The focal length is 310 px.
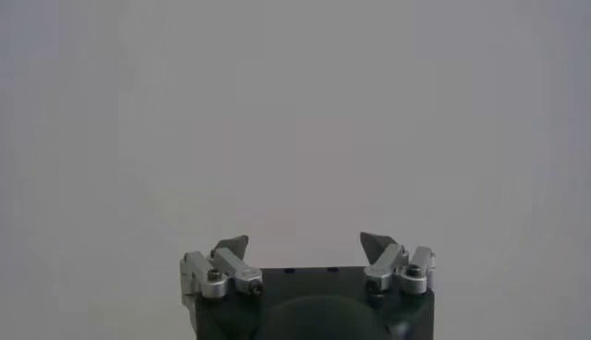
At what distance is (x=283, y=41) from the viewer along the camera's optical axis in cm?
39.4

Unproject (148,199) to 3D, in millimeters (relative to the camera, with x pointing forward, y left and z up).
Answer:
(385, 190, -30)

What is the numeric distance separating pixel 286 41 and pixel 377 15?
126mm

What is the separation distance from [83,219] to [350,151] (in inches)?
13.72

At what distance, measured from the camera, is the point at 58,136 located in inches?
15.21

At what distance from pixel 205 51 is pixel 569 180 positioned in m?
0.48

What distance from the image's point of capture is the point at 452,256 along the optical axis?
35.7 cm

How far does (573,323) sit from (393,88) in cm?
34.9

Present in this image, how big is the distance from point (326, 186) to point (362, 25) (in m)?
0.22

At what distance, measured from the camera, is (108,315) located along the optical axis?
35.7cm

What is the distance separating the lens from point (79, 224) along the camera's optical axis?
1.255ft

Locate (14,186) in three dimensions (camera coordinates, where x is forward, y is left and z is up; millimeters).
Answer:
(381, 358, -14)

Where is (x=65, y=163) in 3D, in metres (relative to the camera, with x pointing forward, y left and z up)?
(0.384, 0.297, 0.014)

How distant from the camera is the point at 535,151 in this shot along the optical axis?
1.203ft

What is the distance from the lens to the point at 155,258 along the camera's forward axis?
0.37m

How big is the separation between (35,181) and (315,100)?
0.37 meters

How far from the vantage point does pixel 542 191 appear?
361 mm

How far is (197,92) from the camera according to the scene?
1.277 feet
